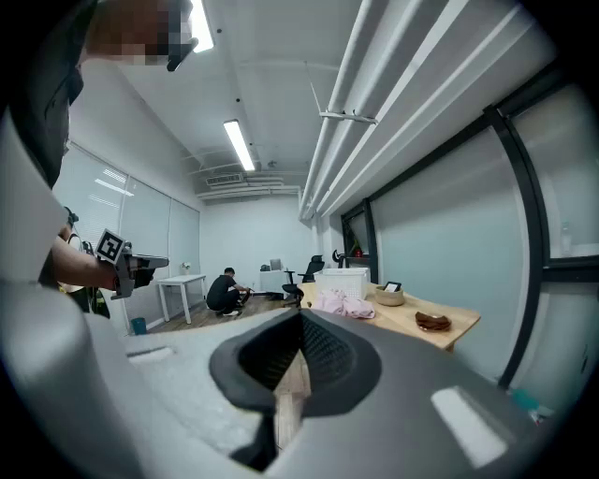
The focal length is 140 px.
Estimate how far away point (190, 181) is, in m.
2.945
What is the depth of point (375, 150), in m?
1.135
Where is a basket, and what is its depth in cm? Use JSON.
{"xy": [350, 280], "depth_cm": 85.6}
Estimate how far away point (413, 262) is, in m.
1.217
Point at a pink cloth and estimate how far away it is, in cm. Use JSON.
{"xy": [333, 301], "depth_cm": 69.5}
